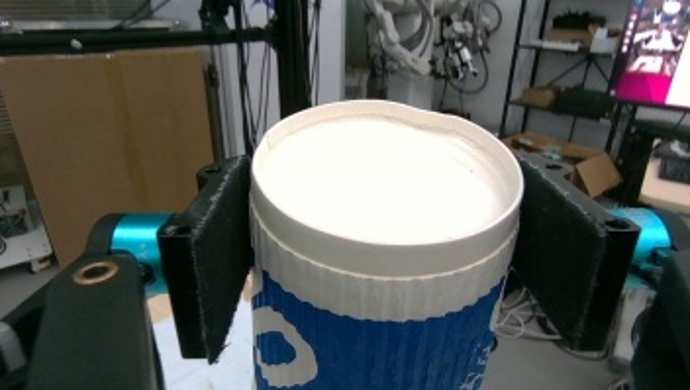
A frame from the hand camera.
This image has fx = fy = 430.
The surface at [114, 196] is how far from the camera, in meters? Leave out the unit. 1.865
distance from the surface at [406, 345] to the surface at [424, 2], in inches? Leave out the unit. 120.0
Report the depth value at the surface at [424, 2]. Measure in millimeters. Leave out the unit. 2802
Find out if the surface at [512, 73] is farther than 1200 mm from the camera yep
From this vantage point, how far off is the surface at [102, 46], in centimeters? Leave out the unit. 105.4
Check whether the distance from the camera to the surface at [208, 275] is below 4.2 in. yep
